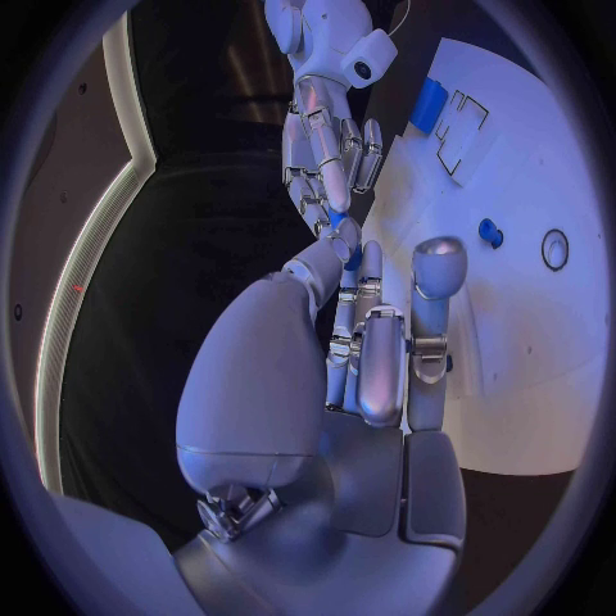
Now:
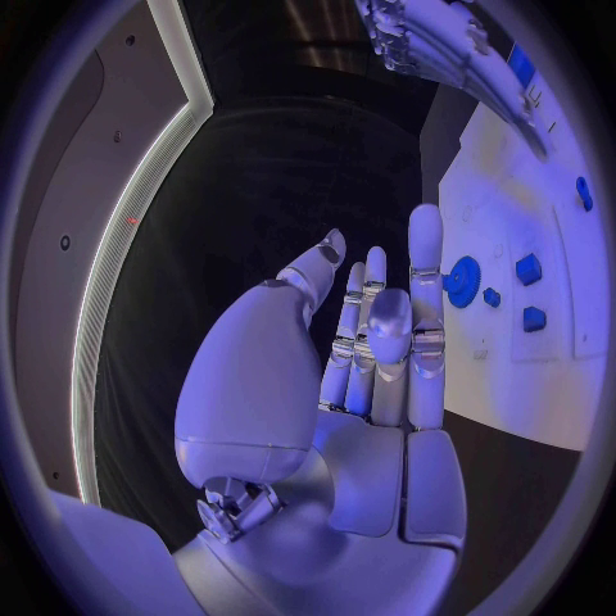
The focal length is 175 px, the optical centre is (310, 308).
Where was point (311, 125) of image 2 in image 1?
[247, 181]
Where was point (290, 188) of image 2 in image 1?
[229, 248]
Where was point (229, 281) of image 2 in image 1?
[178, 350]
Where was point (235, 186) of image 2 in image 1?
[177, 250]
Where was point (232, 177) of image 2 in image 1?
[174, 241]
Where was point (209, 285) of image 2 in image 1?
[160, 356]
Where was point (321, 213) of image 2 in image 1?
[260, 270]
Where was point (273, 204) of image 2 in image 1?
[215, 267]
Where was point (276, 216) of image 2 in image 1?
[218, 278]
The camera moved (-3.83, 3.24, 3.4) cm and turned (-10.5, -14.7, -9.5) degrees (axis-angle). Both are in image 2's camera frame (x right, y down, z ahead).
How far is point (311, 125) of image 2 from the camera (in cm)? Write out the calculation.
In image 1: (247, 181)
Lens distortion: too large to triangulate
Estimated depth ≈ 77.3 cm
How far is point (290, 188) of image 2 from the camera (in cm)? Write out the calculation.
In image 1: (229, 248)
Lens distortion: too large to triangulate
Estimated depth ≈ 72.9 cm
